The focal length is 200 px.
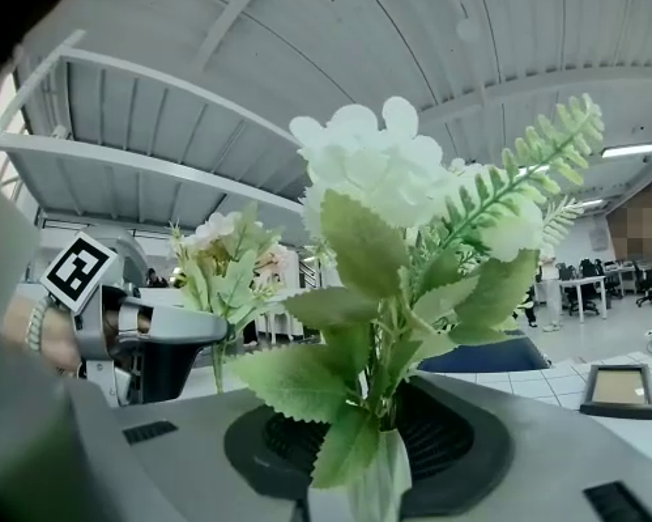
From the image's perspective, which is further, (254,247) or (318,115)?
(318,115)

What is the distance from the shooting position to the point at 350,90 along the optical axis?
1632 millimetres

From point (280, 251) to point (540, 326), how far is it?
4.504 m

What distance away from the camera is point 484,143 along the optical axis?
6.546 ft

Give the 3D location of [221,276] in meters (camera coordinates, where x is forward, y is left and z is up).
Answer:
(0.218, 0.119, -0.017)

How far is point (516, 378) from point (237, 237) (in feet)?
1.767

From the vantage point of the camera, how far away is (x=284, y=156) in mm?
1198

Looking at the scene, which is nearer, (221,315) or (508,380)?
(221,315)

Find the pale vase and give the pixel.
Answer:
(382, 499)

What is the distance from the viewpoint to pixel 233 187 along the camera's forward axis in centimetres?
78.6

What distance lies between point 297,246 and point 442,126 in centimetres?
226.2

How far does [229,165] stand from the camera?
48.74 inches

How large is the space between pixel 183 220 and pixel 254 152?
57.0 cm

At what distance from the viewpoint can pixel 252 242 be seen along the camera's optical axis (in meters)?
0.251

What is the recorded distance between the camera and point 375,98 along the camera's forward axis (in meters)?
1.695

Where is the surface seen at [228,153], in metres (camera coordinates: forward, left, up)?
(1.132, 0.627, 0.662)

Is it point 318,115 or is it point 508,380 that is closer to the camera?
point 508,380

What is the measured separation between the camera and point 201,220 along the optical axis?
1.066 meters
